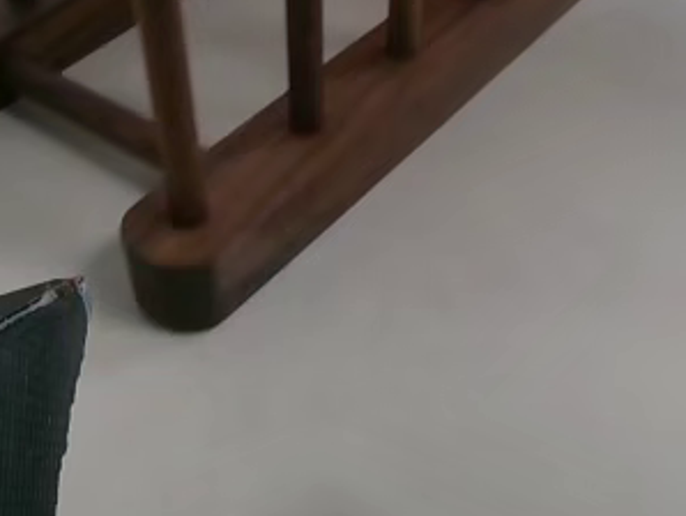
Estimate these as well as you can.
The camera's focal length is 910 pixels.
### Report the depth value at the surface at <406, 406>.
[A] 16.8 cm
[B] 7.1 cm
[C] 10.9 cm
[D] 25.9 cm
A

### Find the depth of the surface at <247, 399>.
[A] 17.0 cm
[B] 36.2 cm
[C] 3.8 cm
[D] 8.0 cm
A

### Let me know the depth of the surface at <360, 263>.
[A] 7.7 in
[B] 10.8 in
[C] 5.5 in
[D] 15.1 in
A

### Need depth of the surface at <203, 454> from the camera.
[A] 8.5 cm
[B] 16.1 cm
B

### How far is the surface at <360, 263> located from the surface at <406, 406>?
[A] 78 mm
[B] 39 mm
B

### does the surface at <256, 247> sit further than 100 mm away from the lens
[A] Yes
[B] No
A

